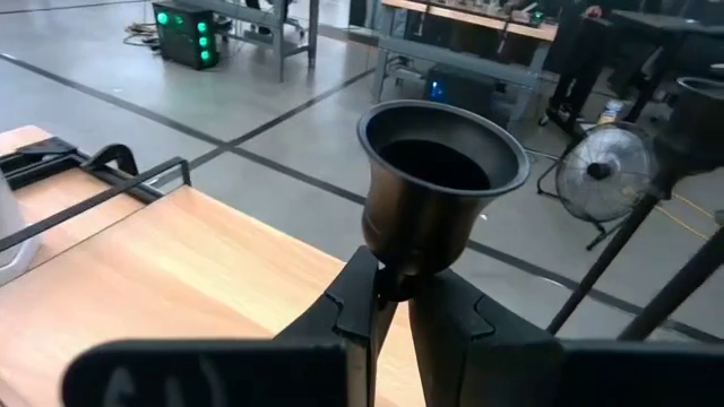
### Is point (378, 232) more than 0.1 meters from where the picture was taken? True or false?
false

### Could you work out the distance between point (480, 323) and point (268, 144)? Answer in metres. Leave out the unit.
2.51

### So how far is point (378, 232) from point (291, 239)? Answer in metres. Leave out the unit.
0.26

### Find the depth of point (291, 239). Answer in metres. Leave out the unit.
0.33

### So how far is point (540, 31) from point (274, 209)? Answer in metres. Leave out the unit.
2.04

